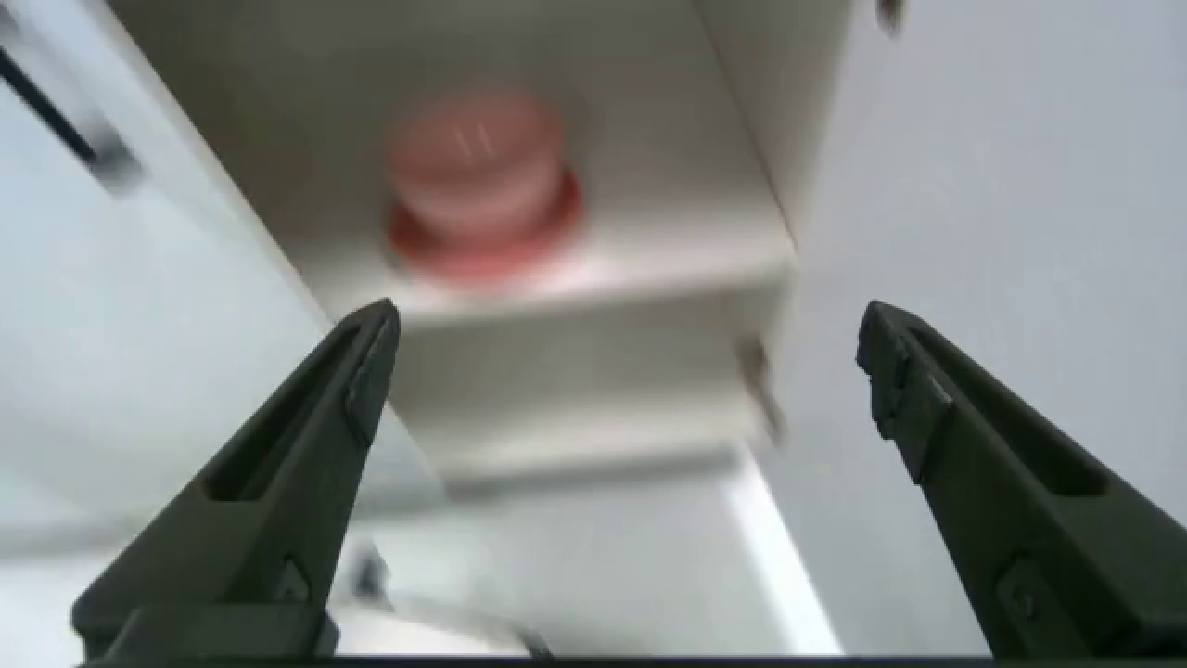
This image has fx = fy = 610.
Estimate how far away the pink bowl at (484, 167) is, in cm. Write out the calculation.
Real size ~ 13.6 cm
Endpoints: (388, 167), (561, 167)
Size in the image = 561 - 388 = 173 px
Distance from the camera = focal length * real size / size in the image = 610 * 13.6 / 173 = 48.0 cm
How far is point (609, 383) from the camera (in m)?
0.726
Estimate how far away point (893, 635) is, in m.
0.432
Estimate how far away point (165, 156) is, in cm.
33.7
